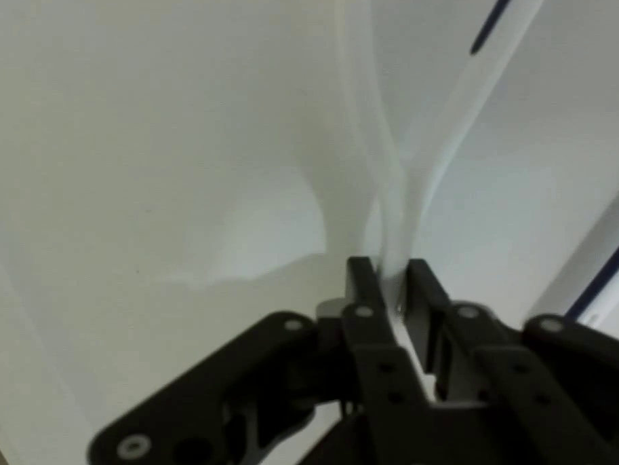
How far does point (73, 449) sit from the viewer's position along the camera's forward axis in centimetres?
21.1

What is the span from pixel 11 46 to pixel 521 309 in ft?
0.658

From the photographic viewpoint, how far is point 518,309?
6.99 inches

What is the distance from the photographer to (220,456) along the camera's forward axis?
84 mm

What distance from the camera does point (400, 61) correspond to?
0.158 metres

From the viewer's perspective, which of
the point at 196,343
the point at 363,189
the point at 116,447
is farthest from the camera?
the point at 196,343

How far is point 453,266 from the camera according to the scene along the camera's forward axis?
0.576ft

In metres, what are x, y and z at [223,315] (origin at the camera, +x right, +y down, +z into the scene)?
(-0.034, 0.032, 0.192)

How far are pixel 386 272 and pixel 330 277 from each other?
0.021 m

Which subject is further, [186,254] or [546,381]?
[186,254]

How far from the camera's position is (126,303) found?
0.194m

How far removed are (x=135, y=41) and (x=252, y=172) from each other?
5.8 centimetres

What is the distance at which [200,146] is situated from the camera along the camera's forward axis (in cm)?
17.3

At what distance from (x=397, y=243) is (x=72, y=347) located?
13.8 cm

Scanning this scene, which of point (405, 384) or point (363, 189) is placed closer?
point (405, 384)

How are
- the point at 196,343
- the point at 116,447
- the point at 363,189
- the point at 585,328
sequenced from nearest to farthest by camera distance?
1. the point at 116,447
2. the point at 585,328
3. the point at 363,189
4. the point at 196,343

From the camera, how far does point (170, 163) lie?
0.176 m

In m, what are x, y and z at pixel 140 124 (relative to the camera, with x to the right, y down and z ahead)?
(-0.060, -0.038, 0.174)

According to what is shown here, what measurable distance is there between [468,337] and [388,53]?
9.1 cm

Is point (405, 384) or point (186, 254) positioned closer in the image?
point (405, 384)

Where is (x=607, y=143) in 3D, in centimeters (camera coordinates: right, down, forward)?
(9.2, -2.7, 15.7)

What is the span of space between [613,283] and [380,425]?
0.423ft

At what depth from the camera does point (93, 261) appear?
190 mm
